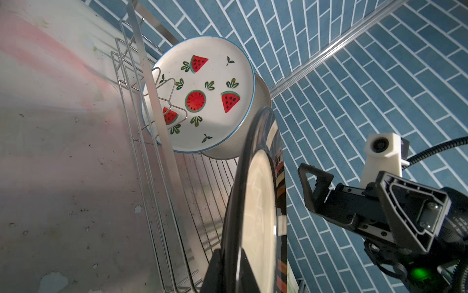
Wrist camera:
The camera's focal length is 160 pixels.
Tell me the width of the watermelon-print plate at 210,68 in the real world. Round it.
15 cm

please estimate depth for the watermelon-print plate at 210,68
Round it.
30 cm

